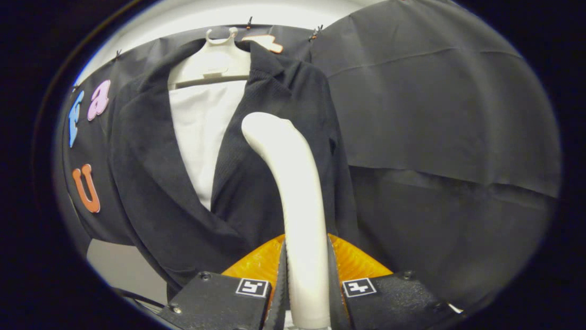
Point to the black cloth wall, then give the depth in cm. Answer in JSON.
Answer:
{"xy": [433, 107], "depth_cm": 29.4}

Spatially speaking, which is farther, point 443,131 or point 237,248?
point 443,131

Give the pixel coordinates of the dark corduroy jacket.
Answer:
[147,186]

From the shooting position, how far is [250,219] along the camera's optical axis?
8.99 inches

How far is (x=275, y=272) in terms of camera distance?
0.270 ft

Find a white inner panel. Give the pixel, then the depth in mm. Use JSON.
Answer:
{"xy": [202, 129], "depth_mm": 206}

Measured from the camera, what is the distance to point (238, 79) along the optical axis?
22.5cm

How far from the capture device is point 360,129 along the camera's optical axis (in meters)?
0.526

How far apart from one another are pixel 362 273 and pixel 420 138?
16.82 inches

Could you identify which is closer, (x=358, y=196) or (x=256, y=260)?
(x=256, y=260)

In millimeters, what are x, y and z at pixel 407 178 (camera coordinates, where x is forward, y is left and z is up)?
(405, -320, -43)

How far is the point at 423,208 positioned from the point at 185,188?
53.5cm

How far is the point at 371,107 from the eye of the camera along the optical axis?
1.556ft

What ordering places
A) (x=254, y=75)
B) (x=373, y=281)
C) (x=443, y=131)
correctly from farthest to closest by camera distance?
(x=443, y=131) > (x=254, y=75) > (x=373, y=281)

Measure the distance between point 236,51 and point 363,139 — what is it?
0.467 metres

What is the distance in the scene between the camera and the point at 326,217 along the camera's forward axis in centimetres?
27.5

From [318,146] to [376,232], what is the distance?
0.501 meters

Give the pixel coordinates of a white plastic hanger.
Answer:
[212,61]

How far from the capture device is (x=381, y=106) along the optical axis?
44.2cm

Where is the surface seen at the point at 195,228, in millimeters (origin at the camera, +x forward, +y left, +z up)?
(189, 134, -96)

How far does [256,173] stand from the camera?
229 millimetres
